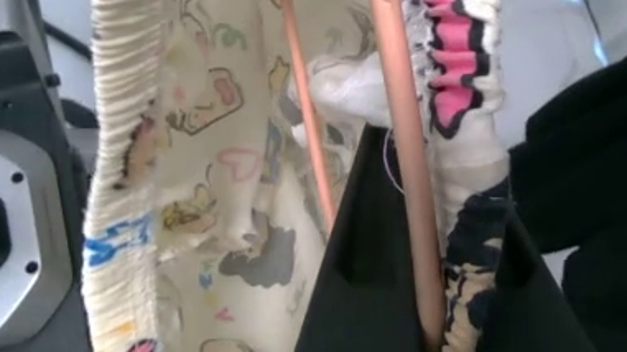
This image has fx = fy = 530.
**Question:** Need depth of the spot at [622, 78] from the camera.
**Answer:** 65.8 centimeters

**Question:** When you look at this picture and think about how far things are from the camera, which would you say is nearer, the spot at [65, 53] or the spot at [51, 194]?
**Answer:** the spot at [51, 194]

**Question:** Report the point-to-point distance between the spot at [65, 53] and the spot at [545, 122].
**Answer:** 94.3 centimeters

